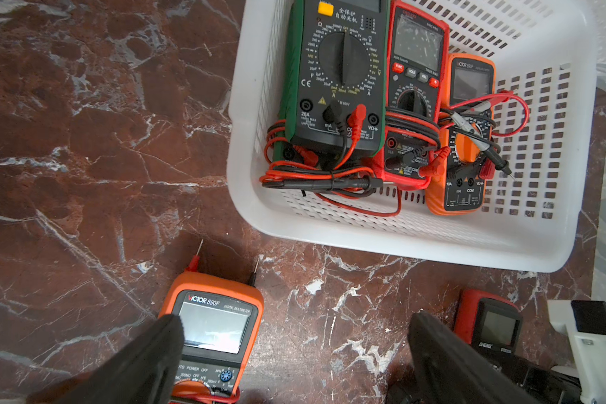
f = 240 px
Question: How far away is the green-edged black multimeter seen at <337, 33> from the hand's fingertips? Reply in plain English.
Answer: 20.3 cm.

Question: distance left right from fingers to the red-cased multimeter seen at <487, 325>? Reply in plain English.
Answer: Something like 25.4 cm right.

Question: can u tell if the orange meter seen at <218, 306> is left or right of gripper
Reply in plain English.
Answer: The answer is left.

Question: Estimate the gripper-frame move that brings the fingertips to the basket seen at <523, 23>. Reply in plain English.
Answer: 24.9 cm right, 12.5 cm up and 24.6 cm forward, relative to the hand.

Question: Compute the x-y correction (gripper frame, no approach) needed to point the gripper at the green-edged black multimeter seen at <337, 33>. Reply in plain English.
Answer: To line the gripper up with the green-edged black multimeter seen at <337, 33> in its own frame, it should move 3.5 cm right and 10.9 cm up.

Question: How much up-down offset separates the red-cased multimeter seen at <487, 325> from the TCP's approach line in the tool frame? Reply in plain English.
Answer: Move 20.0 cm down.

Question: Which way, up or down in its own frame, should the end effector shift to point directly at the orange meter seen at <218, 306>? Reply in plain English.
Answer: For pointing at the orange meter seen at <218, 306>, the required vertical shift in the tool frame is down.

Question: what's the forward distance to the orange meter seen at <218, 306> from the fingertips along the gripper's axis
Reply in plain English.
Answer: The orange meter seen at <218, 306>: 7.3 cm.

